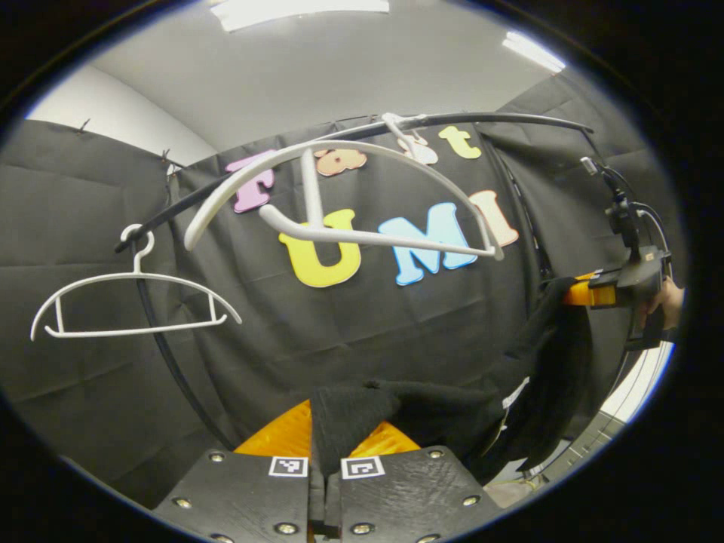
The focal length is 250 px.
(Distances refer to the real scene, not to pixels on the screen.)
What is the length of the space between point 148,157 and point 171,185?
253 millimetres

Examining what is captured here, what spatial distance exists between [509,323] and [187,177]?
1691 millimetres

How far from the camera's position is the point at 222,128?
1.819 metres

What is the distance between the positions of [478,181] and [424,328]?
71.8 cm

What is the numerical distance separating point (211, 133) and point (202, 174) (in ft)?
5.370

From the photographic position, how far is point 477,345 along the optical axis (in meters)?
0.777

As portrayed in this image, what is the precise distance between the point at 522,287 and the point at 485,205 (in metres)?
0.397

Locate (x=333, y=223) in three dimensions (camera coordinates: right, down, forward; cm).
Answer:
(-10.1, -20.0, 86.5)

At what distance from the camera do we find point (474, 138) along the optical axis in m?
0.912

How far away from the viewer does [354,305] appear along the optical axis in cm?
79.6

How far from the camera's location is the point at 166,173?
0.891m

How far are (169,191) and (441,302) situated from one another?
1.423 meters

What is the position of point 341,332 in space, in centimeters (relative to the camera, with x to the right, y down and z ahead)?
(-6.6, 23.1, 78.2)

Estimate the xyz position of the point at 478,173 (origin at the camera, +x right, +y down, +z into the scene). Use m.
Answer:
(0.526, -0.476, 0.888)

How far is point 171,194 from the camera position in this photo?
91.6 cm

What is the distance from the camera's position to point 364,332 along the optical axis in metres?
0.783

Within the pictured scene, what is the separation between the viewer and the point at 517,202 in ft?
2.756

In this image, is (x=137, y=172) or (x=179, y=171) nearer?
(x=137, y=172)

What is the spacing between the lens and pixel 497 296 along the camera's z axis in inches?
31.58
